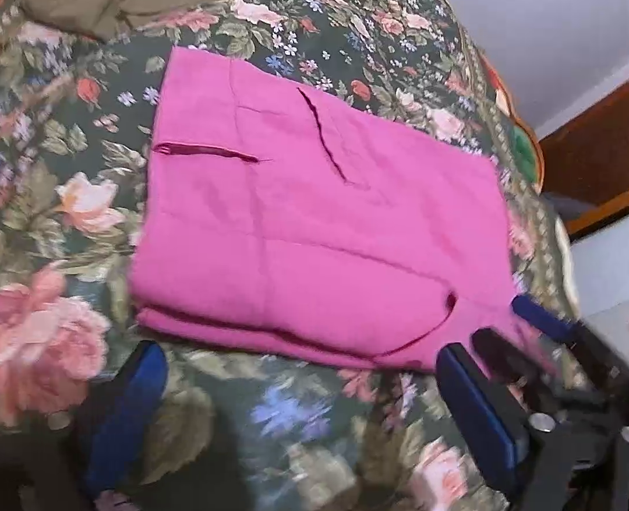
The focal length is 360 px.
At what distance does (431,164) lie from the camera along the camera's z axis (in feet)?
0.998

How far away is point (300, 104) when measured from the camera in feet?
0.758

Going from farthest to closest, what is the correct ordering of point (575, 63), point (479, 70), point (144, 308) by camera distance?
point (575, 63), point (479, 70), point (144, 308)

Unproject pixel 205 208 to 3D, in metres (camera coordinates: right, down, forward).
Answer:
(-0.041, -0.018, 0.131)

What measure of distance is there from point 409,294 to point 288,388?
0.222 ft

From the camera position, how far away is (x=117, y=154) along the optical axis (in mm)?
157

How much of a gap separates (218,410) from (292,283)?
51 mm

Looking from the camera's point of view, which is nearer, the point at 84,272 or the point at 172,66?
the point at 84,272

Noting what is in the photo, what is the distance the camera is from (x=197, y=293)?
0.109 meters

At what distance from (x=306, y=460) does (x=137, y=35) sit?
0.282 meters

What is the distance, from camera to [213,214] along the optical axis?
13.1 centimetres

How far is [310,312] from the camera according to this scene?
12.4 cm

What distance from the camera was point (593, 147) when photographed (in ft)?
5.459

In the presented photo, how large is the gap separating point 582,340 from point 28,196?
34.0 cm

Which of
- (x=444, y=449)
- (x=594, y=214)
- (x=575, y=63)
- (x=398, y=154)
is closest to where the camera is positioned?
(x=444, y=449)

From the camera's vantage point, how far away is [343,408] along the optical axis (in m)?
0.121

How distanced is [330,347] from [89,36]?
38.4 cm

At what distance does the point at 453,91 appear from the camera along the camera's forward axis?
46.3 cm

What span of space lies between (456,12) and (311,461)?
6.212ft

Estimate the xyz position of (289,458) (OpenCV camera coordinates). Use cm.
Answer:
(-0.8, 6.7, 10.4)

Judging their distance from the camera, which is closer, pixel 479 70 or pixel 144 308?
pixel 144 308

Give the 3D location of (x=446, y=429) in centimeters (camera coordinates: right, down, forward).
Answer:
(5.8, 7.7, 13.7)

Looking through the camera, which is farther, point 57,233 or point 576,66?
point 576,66
